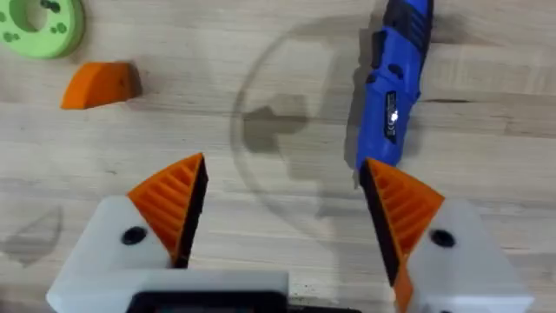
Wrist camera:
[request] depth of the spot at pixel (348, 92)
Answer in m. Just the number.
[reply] 0.343
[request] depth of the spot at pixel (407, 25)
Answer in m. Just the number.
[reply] 0.290
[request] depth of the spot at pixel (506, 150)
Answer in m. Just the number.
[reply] 0.354
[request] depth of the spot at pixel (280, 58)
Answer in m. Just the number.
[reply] 0.336
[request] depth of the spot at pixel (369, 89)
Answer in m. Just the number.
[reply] 0.313
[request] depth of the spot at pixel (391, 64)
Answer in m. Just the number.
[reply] 0.298
